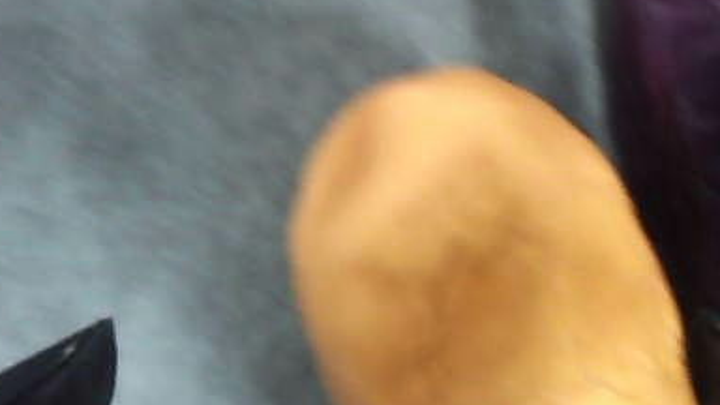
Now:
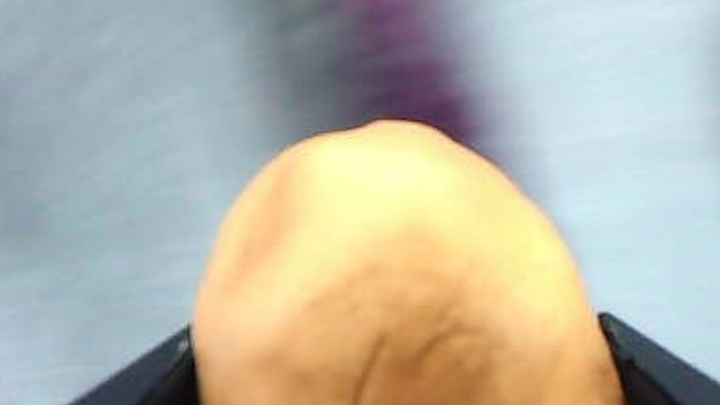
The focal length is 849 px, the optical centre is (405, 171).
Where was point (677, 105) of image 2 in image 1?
out of view
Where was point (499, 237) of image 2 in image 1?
moved
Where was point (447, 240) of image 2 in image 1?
moved
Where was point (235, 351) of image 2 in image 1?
moved
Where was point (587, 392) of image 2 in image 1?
moved
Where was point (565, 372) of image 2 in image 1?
moved
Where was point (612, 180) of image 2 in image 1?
out of view
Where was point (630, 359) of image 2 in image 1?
on the gripper
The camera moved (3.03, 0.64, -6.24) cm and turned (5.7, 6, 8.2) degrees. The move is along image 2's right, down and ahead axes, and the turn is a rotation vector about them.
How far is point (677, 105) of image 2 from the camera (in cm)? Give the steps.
Same point in image 1: out of view, so can't triangulate
Depth by eye: about 27.3 cm
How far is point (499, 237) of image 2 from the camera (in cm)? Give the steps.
Same point in image 1: it moved, so can't triangulate
Depth by eye: about 10.1 cm
